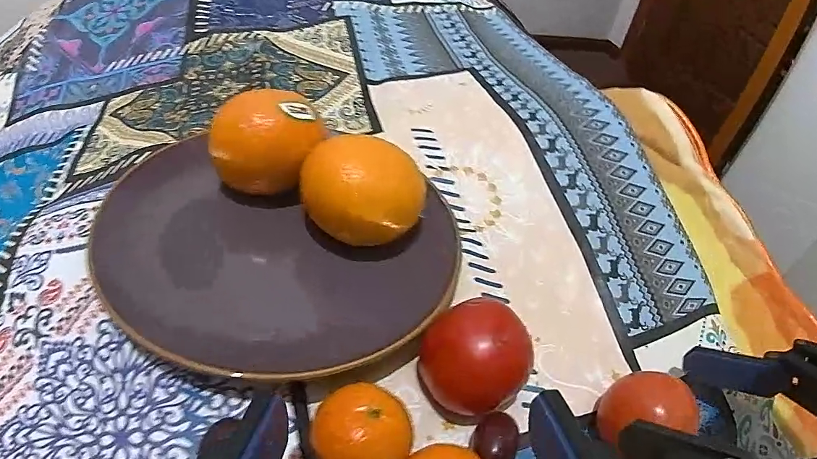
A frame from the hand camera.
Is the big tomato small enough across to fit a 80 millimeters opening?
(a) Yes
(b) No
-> (a)
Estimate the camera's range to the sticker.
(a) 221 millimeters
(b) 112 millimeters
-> (a)
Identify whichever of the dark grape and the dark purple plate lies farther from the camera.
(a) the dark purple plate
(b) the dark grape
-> (a)
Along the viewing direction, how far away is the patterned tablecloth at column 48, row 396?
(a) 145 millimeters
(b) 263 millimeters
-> (a)
